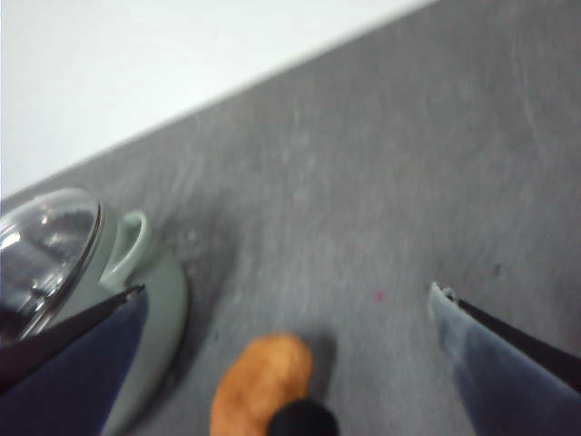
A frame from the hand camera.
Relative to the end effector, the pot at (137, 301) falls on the left.
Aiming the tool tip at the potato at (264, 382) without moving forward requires 2.2 centimetres left and 12.9 centimetres down.
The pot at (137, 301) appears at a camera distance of 11.4 centimetres.
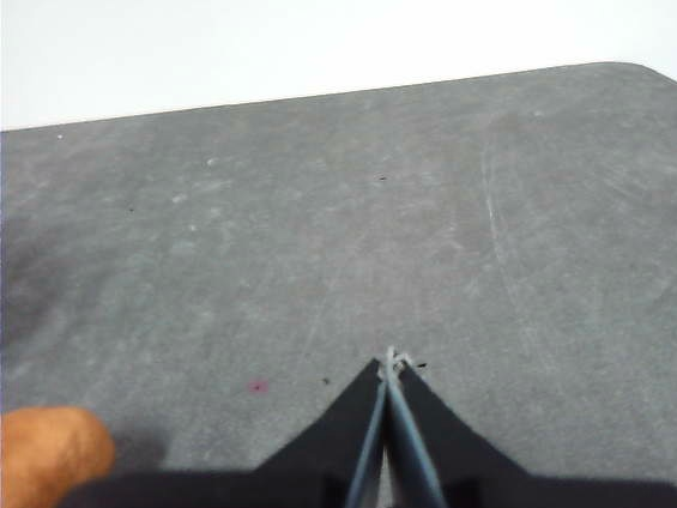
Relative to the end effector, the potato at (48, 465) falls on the left.
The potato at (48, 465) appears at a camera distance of 20.7 centimetres.
